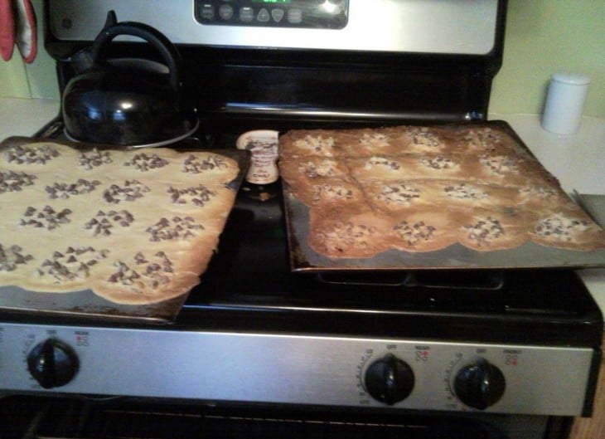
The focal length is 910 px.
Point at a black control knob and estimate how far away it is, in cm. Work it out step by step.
Position in the image: (480, 384)
Opposite edges: (454, 387), (505, 382)
Apparent size = sqrt((505 - 454)^2 + (387 - 382)^2) = 51 px
True size: about 5.9 cm
Depth = focal length * true size / apparent size = 910 * 5.9 / 51 = 105.3 cm
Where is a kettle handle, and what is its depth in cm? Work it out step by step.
Position in the image: (147, 37)
Opposite edges: (101, 31), (181, 61)
Apparent size = sqrt((181 - 101)^2 + (61 - 31)^2) = 85 px
True size: about 12.3 cm
Depth = focal length * true size / apparent size = 910 * 12.3 / 85 = 131.7 cm
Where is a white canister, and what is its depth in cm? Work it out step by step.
Position in the image: (565, 103)
Opposite edges: (556, 133), (573, 75)
Apparent size = sqrt((573 - 556)^2 + (133 - 75)^2) = 60 px
True size: about 9.9 cm
Depth = focal length * true size / apparent size = 910 * 9.9 / 60 = 150.2 cm
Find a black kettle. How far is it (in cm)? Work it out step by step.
Position in the image: (126, 94)
Opposite edges: (70, 80), (196, 110)
Apparent size = sqrt((196 - 70)^2 + (110 - 80)^2) = 130 px
True size: about 18.6 cm
Depth = focal length * true size / apparent size = 910 * 18.6 / 130 = 130.2 cm
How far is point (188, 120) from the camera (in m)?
1.368
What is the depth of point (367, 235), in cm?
110.9
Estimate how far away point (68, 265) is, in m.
1.065
